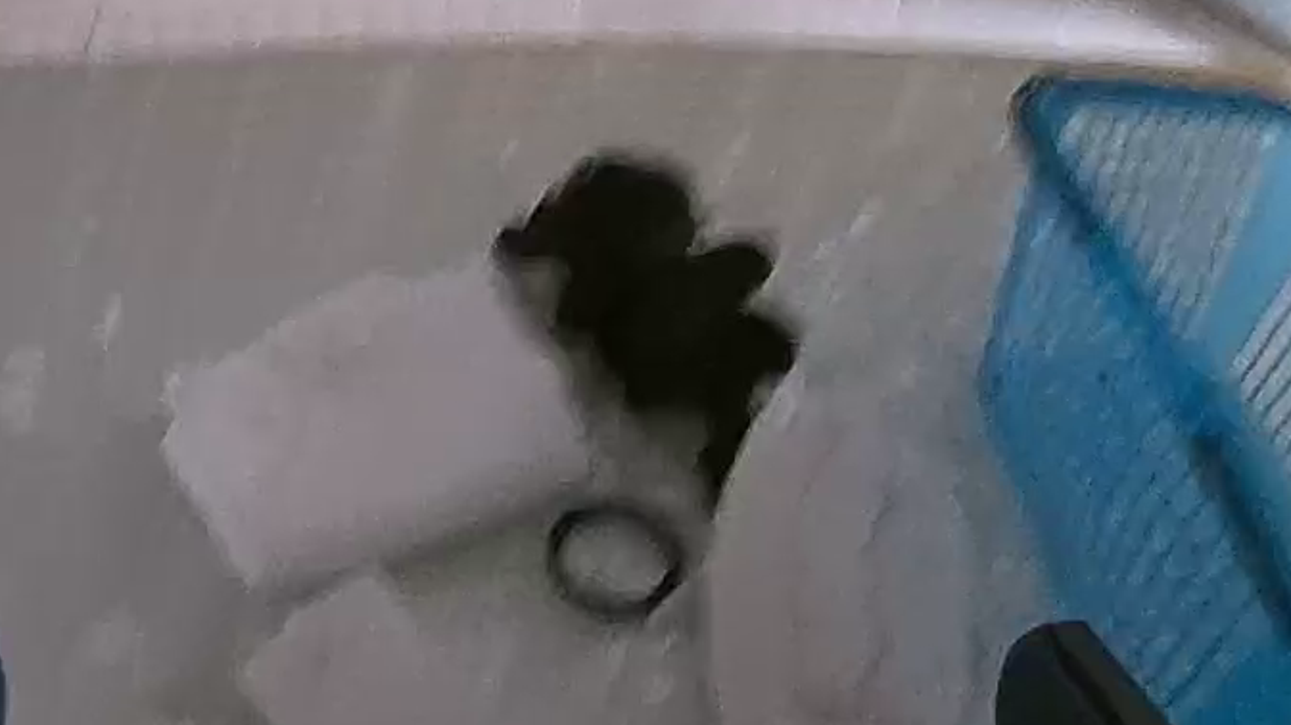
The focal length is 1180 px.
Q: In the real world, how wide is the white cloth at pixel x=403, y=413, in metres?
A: Approx. 0.093 metres.
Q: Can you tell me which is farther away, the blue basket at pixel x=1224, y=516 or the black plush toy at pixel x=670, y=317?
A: The black plush toy.
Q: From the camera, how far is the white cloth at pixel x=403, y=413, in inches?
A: Approx. 14.8 inches.
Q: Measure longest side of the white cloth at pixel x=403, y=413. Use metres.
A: Approx. 0.130 metres.
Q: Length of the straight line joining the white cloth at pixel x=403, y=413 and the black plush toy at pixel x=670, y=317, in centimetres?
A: Approx. 10.3 centimetres.
